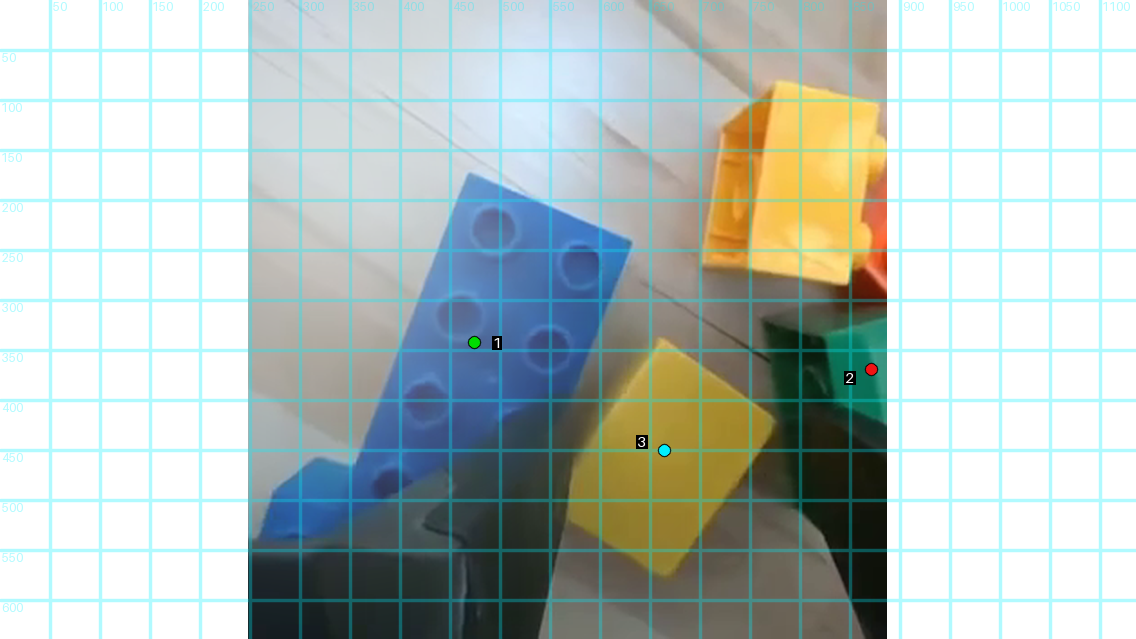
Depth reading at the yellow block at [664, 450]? The yellow block at [664, 450] is at a depth of 11.2 centimetres.
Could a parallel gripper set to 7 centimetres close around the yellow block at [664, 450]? Yes
